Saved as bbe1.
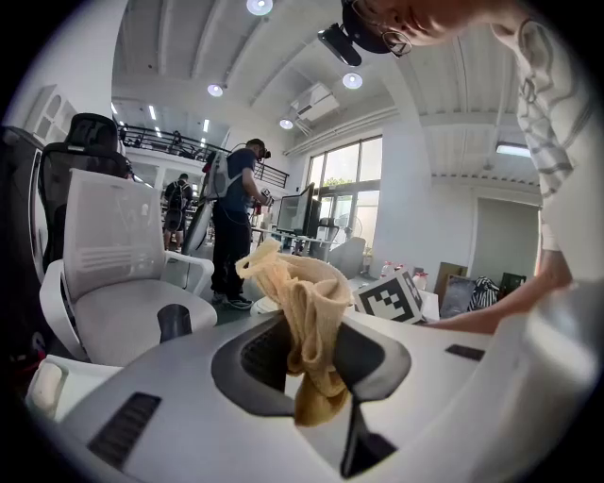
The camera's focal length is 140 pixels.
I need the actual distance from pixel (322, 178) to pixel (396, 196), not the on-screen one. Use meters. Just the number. 3.09
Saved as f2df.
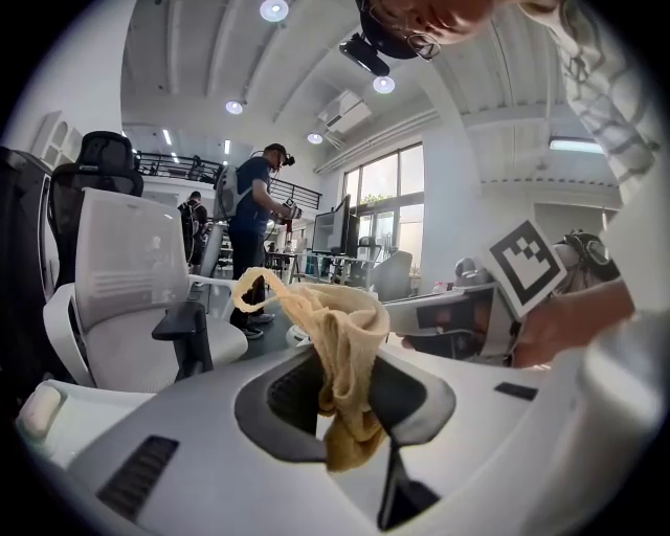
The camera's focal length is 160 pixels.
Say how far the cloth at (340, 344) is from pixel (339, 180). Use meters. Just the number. 6.62
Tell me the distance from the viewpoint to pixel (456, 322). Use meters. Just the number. 0.12
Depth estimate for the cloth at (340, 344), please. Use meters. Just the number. 0.09
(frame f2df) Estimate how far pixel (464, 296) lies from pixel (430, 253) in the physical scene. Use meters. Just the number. 3.84
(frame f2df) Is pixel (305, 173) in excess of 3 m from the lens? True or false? true
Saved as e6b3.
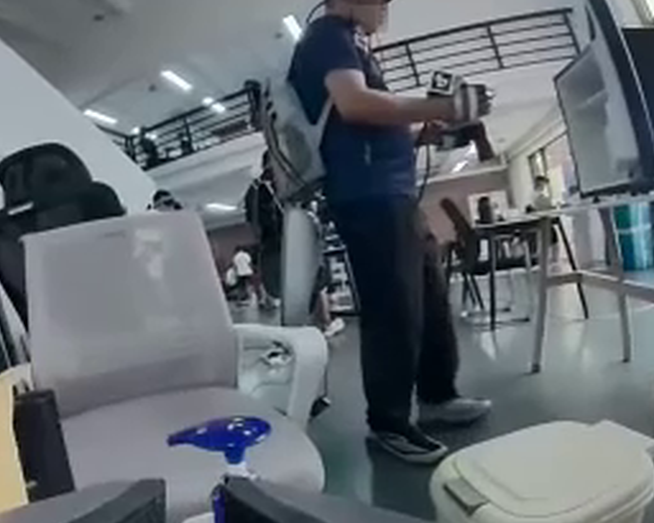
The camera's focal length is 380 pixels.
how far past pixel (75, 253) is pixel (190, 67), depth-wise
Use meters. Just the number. 5.54
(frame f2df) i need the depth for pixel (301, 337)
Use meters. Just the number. 0.56
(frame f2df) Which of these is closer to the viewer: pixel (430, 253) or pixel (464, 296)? pixel (464, 296)
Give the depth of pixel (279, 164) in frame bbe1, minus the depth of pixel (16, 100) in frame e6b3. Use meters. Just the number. 3.72
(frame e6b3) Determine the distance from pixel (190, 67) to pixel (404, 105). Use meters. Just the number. 6.52
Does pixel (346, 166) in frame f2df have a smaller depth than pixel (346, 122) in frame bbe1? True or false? false
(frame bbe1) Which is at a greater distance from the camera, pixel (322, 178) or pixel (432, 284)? pixel (322, 178)
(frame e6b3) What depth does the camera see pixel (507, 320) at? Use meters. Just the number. 3.01
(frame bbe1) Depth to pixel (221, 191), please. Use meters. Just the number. 0.98
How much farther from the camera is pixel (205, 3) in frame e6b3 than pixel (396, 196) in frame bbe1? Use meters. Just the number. 2.50
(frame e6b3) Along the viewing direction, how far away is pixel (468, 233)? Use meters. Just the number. 2.95
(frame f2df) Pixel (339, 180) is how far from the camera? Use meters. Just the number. 5.73
